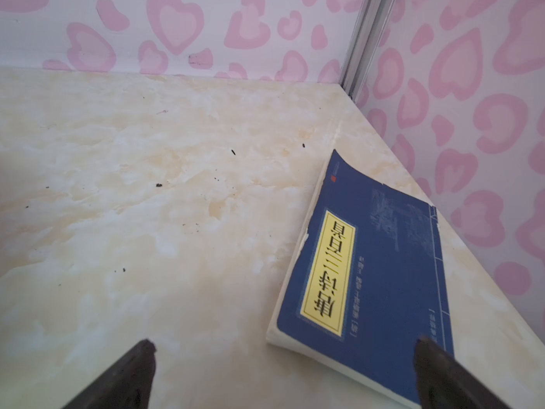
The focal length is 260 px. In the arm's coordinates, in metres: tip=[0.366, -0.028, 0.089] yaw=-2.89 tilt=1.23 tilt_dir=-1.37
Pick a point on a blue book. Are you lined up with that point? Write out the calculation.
Blue book: at (377, 273)
Spot straight below the gripper: (258, 398)
Gap right in the image ≈ 0.088 m
Gap up in the image ≈ 0.076 m
Image right, in the arm's axes = (cos(yaw), sin(yaw)) = (cos(-2.89), sin(-2.89)) = (-0.969, -0.249)
Image up, in the arm's axes = (-sin(yaw), cos(yaw)) = (0.249, -0.969)
Move = gap right × image right + gap up × image up = 0.088 × (-0.969, -0.249) + 0.076 × (0.249, -0.969) = (-0.066, -0.096) m
Goal = tip + move = (0.366, -0.028) + (-0.066, -0.096) = (0.300, -0.124) m
Distance to move = √((-0.066)² + (-0.096)²) = 0.116 m
Lined up (within 0.02 m)? 0.116 ≥ 0.02, so no
